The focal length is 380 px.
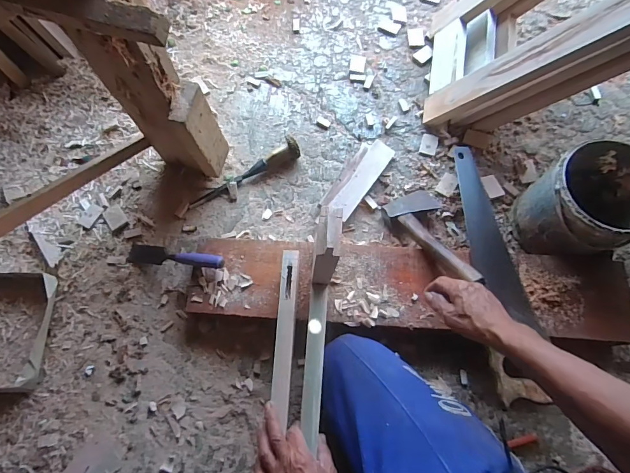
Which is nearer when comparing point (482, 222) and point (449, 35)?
point (482, 222)

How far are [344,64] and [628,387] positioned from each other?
857mm

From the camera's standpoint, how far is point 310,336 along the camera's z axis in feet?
2.075

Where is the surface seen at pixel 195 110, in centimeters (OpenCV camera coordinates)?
(-19.7, -20.7, 61.5)

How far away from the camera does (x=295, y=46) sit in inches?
38.93

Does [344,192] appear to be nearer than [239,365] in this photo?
No

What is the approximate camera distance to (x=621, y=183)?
760 millimetres

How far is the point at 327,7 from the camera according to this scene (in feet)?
3.399

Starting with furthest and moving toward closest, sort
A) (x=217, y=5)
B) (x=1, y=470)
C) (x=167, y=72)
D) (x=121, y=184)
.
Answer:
(x=217, y=5), (x=121, y=184), (x=1, y=470), (x=167, y=72)

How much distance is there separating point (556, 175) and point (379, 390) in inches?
18.97

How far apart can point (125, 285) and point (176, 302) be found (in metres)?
0.114

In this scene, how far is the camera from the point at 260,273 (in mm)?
735

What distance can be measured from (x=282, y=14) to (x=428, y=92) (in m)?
0.444

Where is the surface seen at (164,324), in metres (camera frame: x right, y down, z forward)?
(-0.305, 0.178, 0.755)

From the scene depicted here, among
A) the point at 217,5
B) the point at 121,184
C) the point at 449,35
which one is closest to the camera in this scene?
the point at 121,184

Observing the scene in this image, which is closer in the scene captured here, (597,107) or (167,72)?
(167,72)

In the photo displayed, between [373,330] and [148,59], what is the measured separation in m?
0.604

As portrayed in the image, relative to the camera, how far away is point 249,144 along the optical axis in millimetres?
897

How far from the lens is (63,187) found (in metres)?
0.560

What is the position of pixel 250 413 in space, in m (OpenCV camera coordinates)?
(-0.124, 0.338, 0.722)

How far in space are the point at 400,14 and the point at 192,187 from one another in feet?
2.364

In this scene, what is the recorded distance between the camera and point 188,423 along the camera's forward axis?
70.9 centimetres

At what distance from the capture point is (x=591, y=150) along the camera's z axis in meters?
0.730
